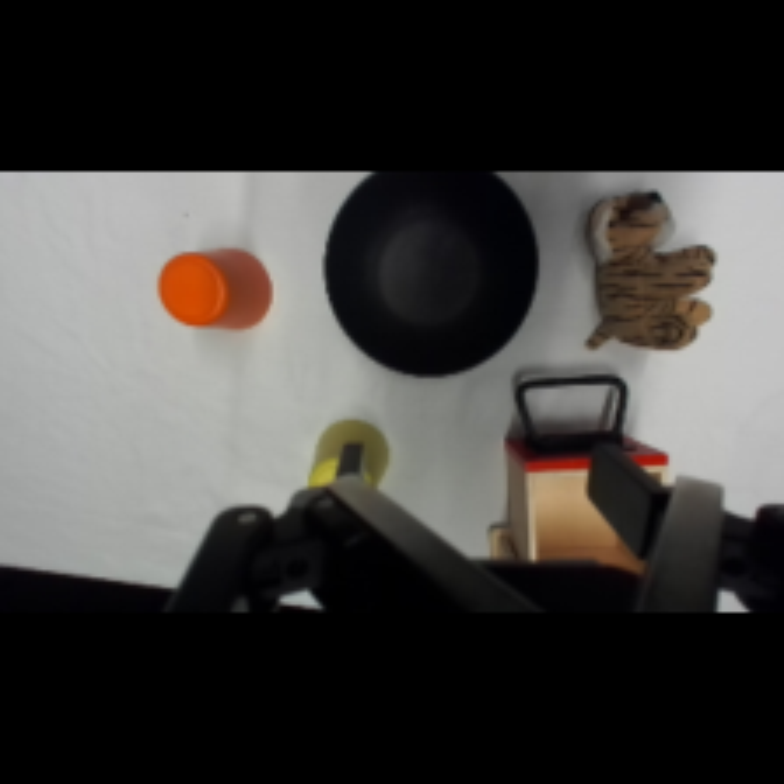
The estimate for the length of the orange cup is 3.8 inches.
From the lens, the orange cup is about 13.3 inches away.
